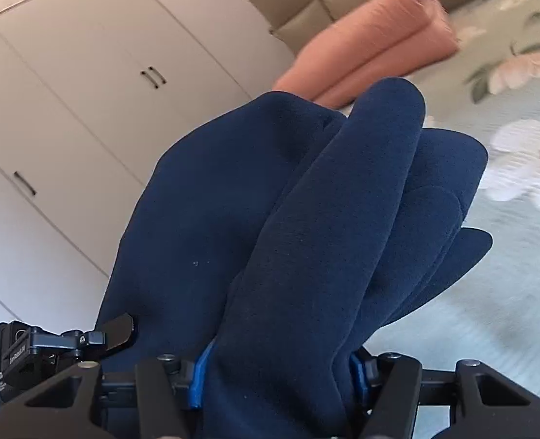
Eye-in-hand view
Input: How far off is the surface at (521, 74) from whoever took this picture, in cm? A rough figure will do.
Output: Approx. 48 cm
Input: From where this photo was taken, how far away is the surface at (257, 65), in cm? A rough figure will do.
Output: Approx. 192 cm
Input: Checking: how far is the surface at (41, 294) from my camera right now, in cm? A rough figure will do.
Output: Approx. 106 cm
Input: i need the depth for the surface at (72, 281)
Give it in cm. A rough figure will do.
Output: Approx. 116 cm
